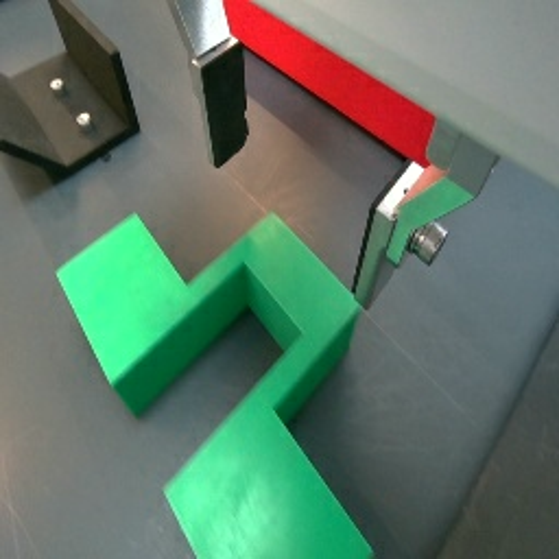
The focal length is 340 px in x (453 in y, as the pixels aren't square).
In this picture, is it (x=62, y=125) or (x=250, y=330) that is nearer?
(x=250, y=330)

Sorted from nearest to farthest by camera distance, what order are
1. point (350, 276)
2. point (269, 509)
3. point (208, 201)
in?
point (269, 509) < point (350, 276) < point (208, 201)

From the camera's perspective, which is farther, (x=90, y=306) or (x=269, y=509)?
(x=90, y=306)

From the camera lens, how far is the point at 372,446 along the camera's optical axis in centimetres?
15.6

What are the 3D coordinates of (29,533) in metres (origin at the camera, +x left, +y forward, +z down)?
(0.102, 0.142, 0.080)

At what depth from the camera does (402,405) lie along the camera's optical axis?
16.5cm

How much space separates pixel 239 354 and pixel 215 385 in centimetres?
1.7

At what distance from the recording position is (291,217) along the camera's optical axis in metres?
0.22

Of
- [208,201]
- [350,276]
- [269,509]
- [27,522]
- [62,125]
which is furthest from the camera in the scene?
[62,125]

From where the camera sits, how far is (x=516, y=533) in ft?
0.39

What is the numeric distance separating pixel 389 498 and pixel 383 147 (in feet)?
0.59

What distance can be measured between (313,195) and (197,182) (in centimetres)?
8.0

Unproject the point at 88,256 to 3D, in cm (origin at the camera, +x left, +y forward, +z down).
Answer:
(9.3, 17.0, -0.9)

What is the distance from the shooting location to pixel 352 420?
6.36 inches

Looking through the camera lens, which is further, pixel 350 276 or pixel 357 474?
pixel 350 276

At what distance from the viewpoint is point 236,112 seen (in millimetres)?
167

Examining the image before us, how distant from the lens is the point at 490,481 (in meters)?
0.14

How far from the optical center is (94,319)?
0.505 feet

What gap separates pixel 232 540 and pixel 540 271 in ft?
0.67

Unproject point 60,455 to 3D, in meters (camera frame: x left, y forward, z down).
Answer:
(0.098, 0.156, 0.061)

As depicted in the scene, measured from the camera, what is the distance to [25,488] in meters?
0.15

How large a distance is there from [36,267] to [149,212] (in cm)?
7.1

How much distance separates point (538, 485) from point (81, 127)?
0.31 m
